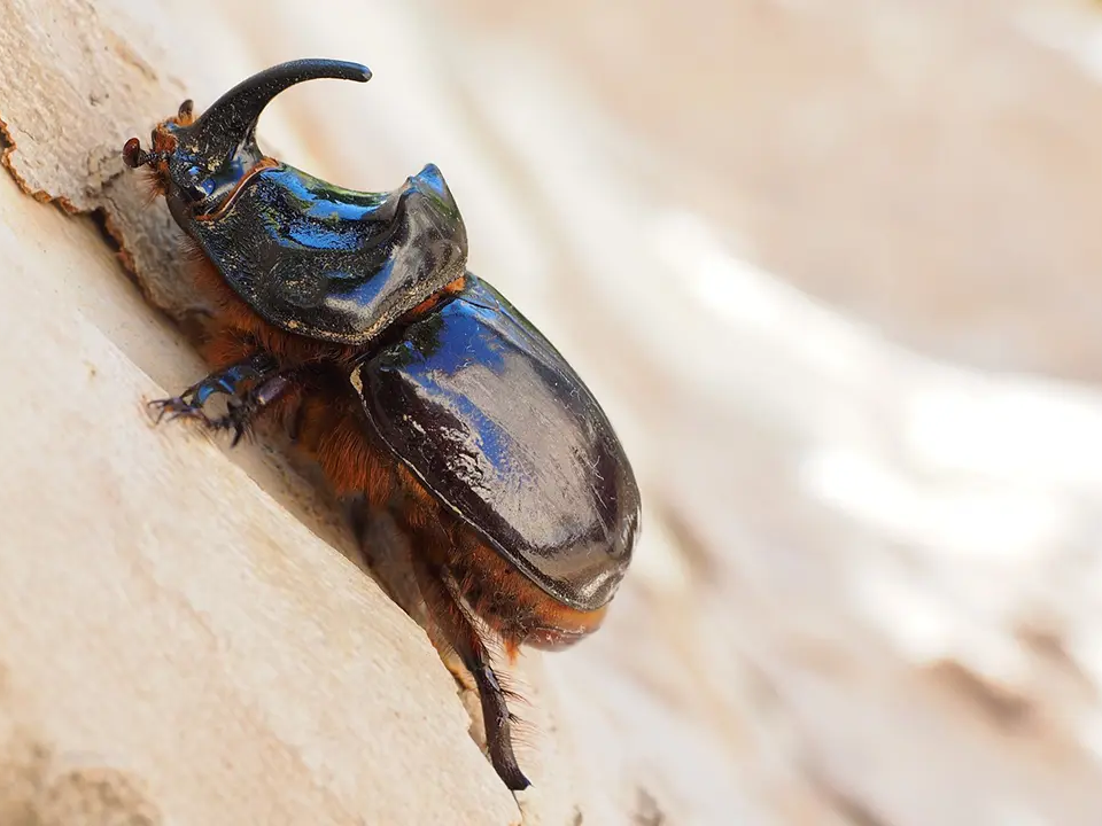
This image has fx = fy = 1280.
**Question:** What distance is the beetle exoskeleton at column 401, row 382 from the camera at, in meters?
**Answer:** roughly 0.063 m

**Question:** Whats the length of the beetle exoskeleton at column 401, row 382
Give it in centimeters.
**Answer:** roughly 3.3 cm

